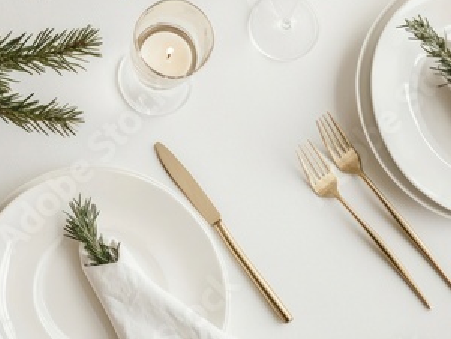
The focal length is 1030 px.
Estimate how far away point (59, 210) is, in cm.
99.0
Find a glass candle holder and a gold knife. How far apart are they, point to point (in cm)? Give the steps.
Glass candle holder: at (165, 56), depth ≈ 101.9 cm
Gold knife: at (218, 224), depth ≈ 102.3 cm
Difference across the image ≈ 17.4 cm
Depth difference = 102.3 − 101.9 = 0.4 cm
Total distance = √(difference across the image² + depth difference²) = √(17.4² + 0.4²) = 17.4 cm
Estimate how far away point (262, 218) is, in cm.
103.8
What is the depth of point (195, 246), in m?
0.997
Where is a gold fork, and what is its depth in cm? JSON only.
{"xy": [355, 167], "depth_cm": 104.0}
